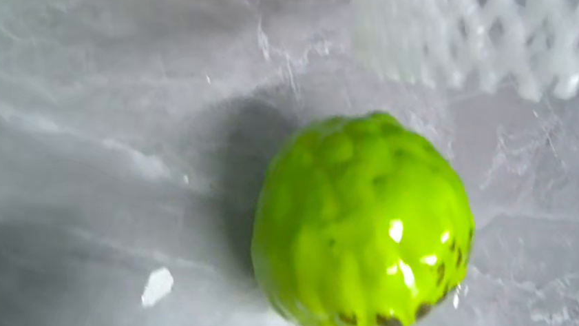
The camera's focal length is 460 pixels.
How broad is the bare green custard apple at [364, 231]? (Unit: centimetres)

7.0 centimetres

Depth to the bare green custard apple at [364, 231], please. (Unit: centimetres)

13.2 centimetres

